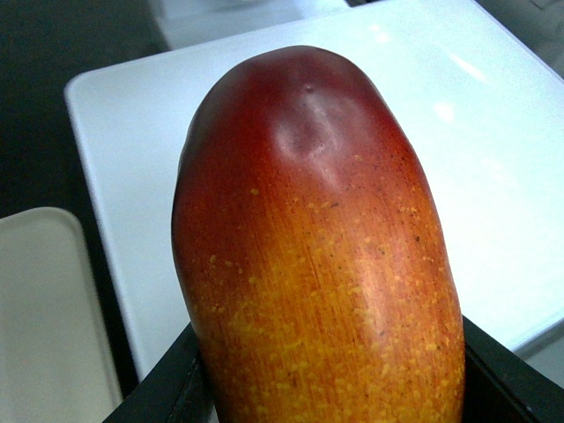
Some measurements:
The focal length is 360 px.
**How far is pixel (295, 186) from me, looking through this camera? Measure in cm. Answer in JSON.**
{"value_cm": 6.5}

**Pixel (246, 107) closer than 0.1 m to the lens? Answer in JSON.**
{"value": true}

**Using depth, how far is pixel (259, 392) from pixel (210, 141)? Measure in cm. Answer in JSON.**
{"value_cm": 5.0}

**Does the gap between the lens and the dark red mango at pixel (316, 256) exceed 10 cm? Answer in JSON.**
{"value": false}

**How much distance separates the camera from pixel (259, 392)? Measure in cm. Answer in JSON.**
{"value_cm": 6.4}

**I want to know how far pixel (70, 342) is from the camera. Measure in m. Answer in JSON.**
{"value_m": 0.217}

